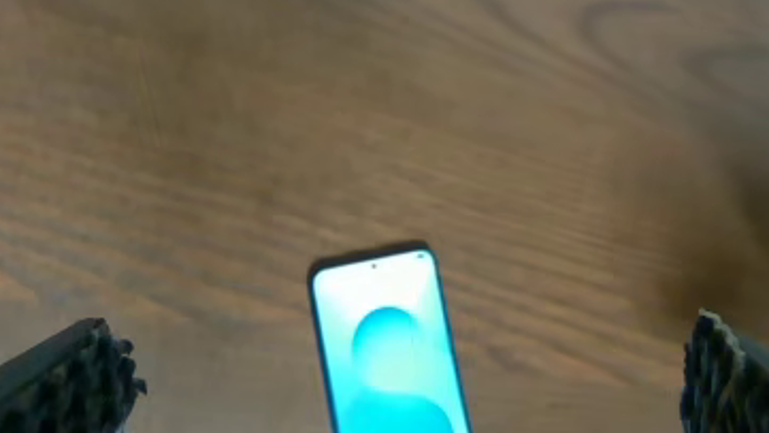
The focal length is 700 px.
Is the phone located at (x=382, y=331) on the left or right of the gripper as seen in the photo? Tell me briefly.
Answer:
To center on the phone located at (x=382, y=331), the arm must translate left.
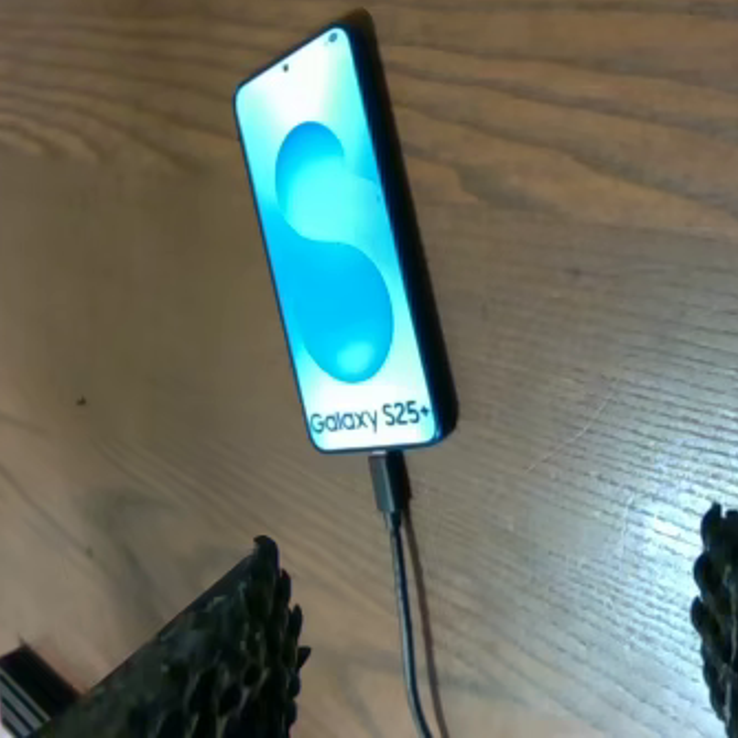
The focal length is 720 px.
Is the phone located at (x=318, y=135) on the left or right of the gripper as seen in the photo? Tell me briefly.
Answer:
To center on the phone located at (x=318, y=135), the arm must translate left.
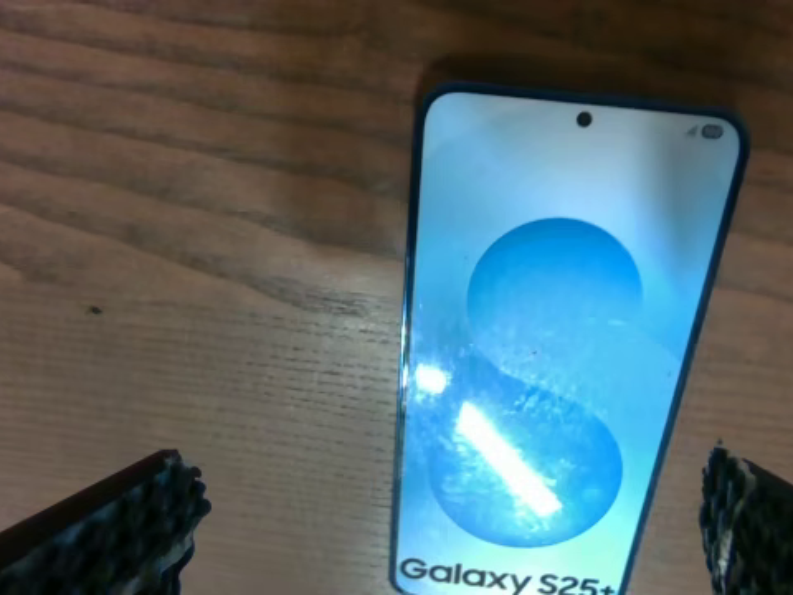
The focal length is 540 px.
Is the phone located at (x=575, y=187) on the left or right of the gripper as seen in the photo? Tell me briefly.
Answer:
To center on the phone located at (x=575, y=187), the arm must translate right.
